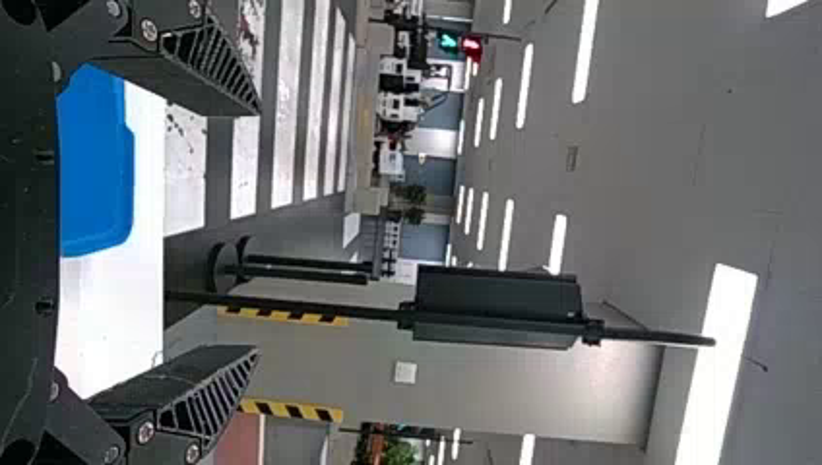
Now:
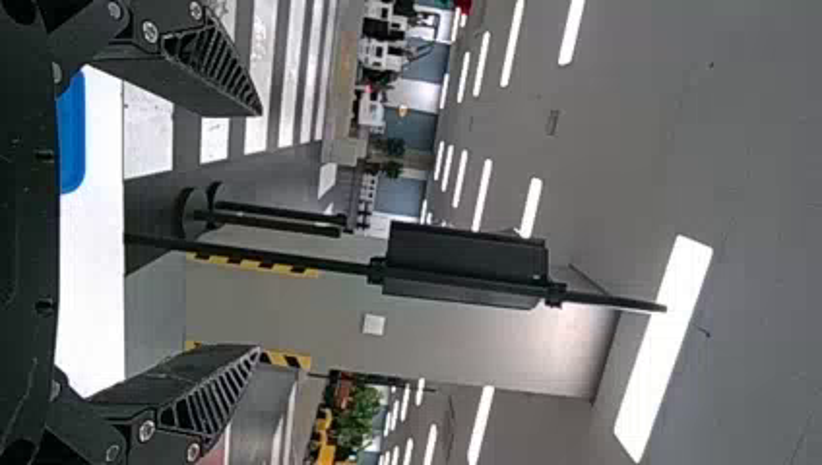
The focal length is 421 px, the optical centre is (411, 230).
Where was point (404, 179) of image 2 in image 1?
[426, 224]
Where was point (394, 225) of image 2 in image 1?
[422, 268]
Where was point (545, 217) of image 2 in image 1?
[574, 254]
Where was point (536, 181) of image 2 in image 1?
[560, 217]
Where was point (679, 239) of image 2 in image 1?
[719, 268]
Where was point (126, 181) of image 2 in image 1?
[166, 238]
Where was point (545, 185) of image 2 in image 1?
[570, 220]
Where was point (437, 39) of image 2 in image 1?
[450, 89]
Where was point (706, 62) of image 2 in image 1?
[723, 89]
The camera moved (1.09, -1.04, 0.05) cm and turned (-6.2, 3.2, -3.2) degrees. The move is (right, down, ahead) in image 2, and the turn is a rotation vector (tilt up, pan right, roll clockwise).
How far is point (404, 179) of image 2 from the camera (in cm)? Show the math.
Match in image 1: (426, 224)
Lens distortion: small
With the camera's turn undone = (426, 224) rotated by (6.2, -3.2, 3.2) degrees = (404, 178)
Disparity in y = 178 - 179 = -1 px, too small to triangulate
Estimated depth ~ 1031.2 cm
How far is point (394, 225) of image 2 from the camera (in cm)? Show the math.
Match in image 1: (422, 268)
Lens distortion: small
With the camera's turn undone = (422, 268) rotated by (6.2, -3.2, 3.2) degrees = (398, 222)
Disparity in x = 398 - 394 = 4 px, too small to triangulate
Estimated depth ~ 183.6 cm
